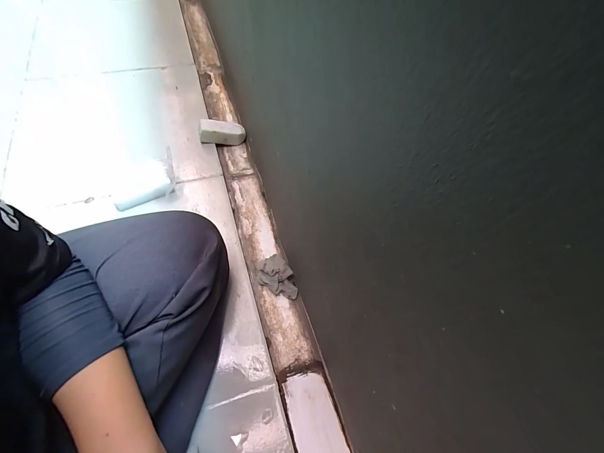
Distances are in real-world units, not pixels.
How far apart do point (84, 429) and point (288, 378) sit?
0.26 m

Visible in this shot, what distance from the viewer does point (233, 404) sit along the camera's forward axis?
1.267ft

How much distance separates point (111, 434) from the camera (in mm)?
225

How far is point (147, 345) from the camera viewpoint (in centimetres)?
30.6

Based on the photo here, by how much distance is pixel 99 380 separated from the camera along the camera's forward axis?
24.2 centimetres

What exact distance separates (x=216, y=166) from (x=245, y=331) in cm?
33.7

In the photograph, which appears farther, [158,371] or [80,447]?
[158,371]

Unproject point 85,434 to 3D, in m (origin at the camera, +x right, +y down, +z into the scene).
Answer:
(-0.171, 0.165, 0.221)

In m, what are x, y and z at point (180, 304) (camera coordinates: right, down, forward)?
(-0.139, 0.089, 0.320)

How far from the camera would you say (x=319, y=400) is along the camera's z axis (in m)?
0.41

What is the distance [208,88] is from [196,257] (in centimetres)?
56.6

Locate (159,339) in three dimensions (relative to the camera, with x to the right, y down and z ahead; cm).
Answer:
(-16.0, 12.7, 31.3)

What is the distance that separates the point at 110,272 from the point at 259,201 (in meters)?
0.31

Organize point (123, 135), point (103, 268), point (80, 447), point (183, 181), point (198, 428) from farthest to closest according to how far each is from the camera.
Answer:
point (123, 135) > point (183, 181) > point (198, 428) > point (103, 268) > point (80, 447)

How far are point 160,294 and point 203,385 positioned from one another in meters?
0.17

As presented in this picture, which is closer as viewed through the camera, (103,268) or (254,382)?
(103,268)

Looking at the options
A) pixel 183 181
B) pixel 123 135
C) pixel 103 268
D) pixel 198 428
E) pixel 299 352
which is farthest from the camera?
pixel 123 135

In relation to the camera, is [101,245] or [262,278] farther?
[262,278]

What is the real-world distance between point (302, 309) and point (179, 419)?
0.728ft

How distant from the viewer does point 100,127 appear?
672 millimetres

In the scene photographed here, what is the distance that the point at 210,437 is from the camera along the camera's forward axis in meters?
0.36

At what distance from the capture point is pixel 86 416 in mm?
225

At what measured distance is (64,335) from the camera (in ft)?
0.81
